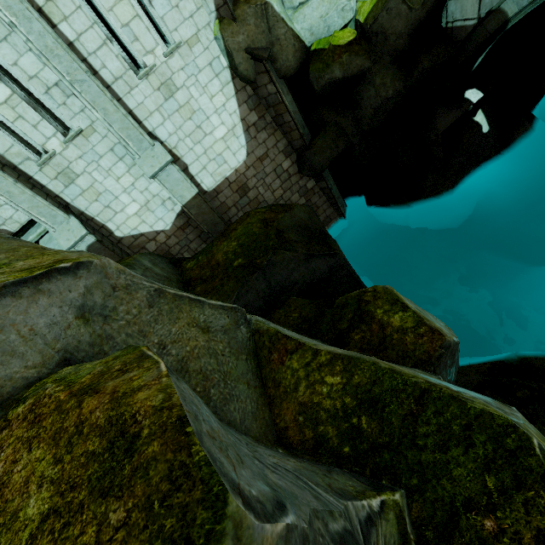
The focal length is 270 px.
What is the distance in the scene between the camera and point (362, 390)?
2307 mm

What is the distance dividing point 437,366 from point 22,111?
10206 millimetres

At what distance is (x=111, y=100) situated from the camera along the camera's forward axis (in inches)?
262

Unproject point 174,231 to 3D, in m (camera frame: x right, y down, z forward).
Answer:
(-3.41, -1.44, 9.53)

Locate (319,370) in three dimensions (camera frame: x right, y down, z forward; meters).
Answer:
(0.45, 0.93, 2.60)

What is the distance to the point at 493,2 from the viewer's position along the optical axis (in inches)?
244

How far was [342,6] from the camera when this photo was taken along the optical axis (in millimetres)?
7012

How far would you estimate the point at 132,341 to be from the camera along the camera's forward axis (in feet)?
7.90

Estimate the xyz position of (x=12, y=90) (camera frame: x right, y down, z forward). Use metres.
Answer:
(-5.91, -4.13, 6.19)

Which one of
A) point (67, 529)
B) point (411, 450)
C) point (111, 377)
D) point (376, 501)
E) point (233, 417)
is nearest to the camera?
point (67, 529)

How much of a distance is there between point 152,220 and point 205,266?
263cm

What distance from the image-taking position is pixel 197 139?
27.8ft

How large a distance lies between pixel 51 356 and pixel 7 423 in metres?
0.49

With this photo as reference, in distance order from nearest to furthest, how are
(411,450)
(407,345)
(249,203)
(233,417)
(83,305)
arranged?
(411,450), (83,305), (233,417), (407,345), (249,203)

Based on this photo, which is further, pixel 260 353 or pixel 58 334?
pixel 260 353

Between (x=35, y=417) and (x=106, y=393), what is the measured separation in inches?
18.1

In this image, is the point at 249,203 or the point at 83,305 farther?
the point at 249,203

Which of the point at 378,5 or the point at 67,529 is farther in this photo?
the point at 378,5

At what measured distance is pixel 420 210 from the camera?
1116 cm

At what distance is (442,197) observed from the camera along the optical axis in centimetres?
1071

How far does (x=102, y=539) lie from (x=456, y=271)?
13043 mm

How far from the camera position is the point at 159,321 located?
8.82 ft

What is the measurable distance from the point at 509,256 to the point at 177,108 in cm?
1278
